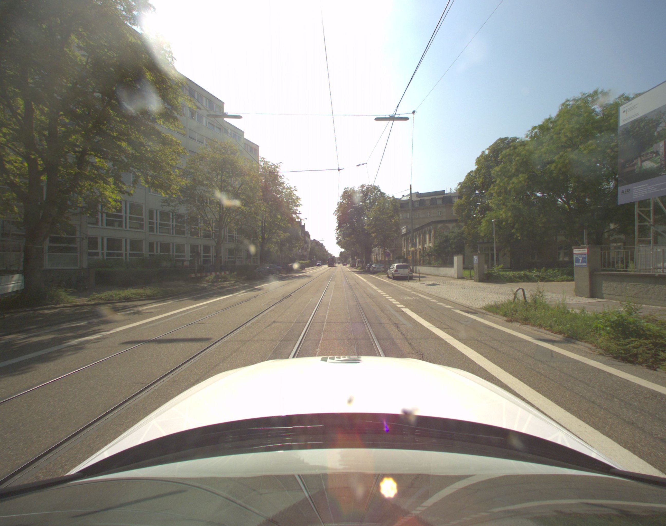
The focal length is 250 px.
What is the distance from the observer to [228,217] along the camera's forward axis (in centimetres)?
2437

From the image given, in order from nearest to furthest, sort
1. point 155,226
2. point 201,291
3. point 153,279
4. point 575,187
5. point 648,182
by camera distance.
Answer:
point 648,182 → point 201,291 → point 575,187 → point 153,279 → point 155,226

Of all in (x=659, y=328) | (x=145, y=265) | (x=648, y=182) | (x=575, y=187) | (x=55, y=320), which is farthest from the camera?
(x=145, y=265)

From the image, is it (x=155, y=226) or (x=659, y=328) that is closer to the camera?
(x=659, y=328)

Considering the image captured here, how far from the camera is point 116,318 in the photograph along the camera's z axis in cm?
738

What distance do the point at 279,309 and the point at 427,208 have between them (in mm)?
66099

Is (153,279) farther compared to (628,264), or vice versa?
(153,279)

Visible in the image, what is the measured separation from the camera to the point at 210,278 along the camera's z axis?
72.6 ft

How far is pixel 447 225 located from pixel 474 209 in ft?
32.6

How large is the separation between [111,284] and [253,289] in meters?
13.6

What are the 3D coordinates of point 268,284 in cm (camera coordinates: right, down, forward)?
(-486, 164, 1753)

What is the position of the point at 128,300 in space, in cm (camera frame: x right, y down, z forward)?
(-854, 157, 1019)

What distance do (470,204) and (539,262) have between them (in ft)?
46.7

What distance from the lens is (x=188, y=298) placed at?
11288 millimetres

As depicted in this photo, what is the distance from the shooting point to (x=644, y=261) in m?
7.94

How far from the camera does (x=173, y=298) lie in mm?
11589

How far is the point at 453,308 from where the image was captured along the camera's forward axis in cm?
867

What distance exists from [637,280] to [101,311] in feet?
57.0

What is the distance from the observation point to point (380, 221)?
29097mm

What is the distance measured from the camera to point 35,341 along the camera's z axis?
514 cm

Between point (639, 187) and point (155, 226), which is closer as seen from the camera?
point (639, 187)

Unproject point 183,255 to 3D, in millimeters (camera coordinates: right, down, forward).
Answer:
(-20027, -733, 32351)

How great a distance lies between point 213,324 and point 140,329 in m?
1.65
